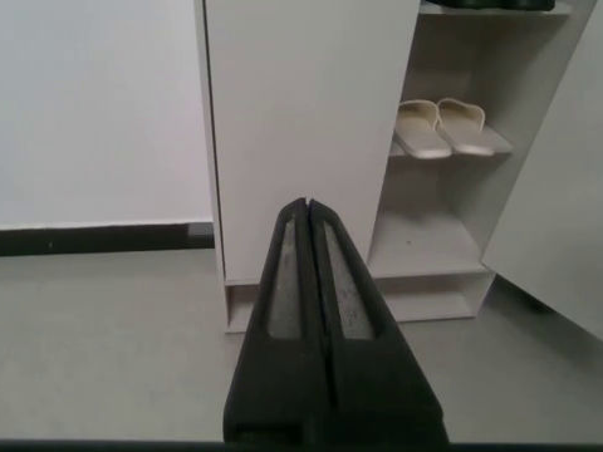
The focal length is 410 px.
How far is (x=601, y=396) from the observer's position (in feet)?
2.220

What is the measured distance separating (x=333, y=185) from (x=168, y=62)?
0.340 m

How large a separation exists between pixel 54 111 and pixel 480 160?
0.706 metres

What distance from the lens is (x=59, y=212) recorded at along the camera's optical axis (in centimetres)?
75.8

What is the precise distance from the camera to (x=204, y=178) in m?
0.767

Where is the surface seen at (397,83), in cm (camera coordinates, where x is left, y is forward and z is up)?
(-10.5, 46.8, 15.8)

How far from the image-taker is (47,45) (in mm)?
595

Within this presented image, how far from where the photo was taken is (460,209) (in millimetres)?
776

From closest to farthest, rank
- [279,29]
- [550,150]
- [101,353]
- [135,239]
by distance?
[279,29] → [550,150] → [101,353] → [135,239]

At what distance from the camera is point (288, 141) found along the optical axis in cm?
48.3

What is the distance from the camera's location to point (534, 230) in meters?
0.603

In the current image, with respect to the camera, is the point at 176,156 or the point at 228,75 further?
the point at 176,156

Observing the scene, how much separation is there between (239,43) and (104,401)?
53.8 cm

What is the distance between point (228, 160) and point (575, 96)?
0.416 m

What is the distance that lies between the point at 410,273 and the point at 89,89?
1.944ft

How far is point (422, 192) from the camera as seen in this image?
0.835 metres

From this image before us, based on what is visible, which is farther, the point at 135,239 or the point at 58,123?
the point at 135,239

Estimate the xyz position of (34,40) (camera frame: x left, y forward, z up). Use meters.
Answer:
(0.399, 0.588, 0.277)

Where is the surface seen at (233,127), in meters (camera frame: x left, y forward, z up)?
(0.078, 0.459, 0.110)

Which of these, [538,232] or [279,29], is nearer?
[279,29]

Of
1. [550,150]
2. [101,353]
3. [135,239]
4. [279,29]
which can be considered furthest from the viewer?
[135,239]

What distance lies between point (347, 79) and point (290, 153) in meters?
0.104

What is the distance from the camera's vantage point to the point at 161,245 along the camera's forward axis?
2.711 feet
